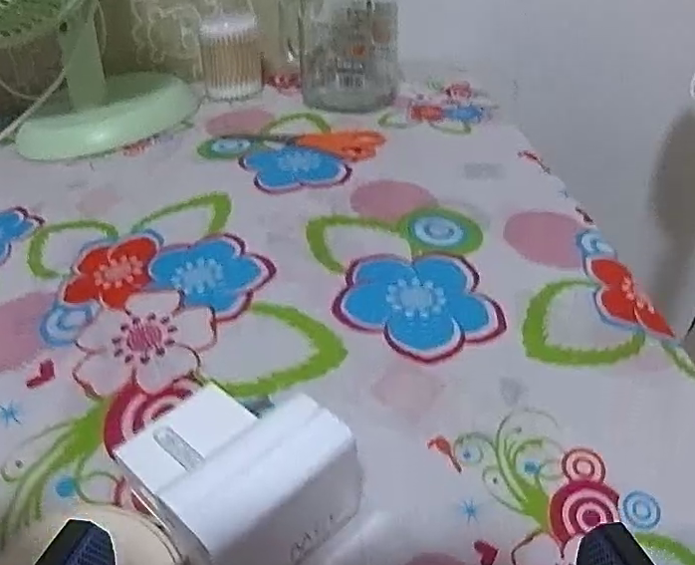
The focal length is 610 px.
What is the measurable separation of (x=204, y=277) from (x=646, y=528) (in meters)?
0.240

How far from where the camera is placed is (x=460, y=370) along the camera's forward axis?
0.257 metres

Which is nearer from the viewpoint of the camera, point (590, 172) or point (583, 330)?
point (583, 330)

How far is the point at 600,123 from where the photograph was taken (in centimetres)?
68.5

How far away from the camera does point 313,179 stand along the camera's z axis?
40.5 cm

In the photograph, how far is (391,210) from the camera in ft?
1.208

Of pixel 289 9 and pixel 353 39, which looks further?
pixel 289 9

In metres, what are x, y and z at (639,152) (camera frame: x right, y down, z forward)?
(0.370, -0.174, 0.711)

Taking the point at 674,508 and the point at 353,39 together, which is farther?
the point at 353,39

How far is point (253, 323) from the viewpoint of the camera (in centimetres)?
28.4

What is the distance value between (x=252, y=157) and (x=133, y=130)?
121 mm

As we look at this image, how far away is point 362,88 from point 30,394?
357mm

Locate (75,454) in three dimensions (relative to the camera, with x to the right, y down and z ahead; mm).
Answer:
(-109, 66, 220)

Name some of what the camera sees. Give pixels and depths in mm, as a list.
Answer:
- bench (449,196): 383 mm

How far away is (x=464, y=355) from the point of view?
0.864ft

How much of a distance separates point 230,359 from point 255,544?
0.117 meters

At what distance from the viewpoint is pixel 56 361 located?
266mm

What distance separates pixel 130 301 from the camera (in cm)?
30.1
